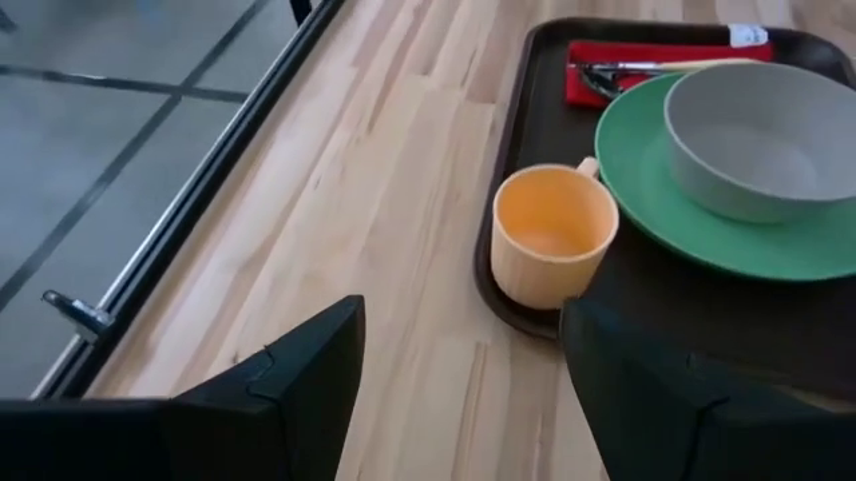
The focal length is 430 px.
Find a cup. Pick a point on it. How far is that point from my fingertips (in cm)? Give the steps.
Where the fingertips would meet: at (471, 320), depth ≈ 11.0 cm
Cup: at (554, 205), depth ≈ 35.0 cm
Ahead = object depth − fingertip depth = 35.0 − 11.0 = 24.0 cm
Right of the fingertips ≈ 8.9 cm
Down from the fingertips ≈ -5.1 cm
Straight-line distance = √(ahead² + right² + down²) = √(24.0² + 8.9² + (-5.1)²) = 26.1 cm
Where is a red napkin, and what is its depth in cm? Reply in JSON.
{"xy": [583, 51], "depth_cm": 53.3}
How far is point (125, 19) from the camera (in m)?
2.58
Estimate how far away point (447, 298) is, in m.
0.38
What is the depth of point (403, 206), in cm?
43.8
